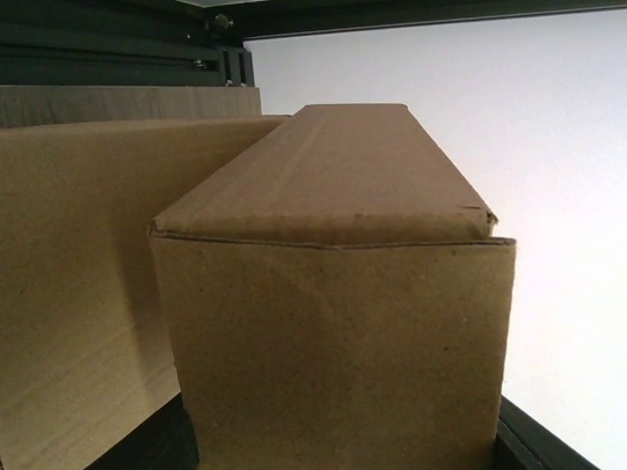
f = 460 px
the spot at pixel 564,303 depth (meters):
0.438
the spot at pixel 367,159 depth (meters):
0.095
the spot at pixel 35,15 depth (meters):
0.266
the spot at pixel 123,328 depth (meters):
0.129
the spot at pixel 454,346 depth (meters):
0.062
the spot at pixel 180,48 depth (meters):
0.363
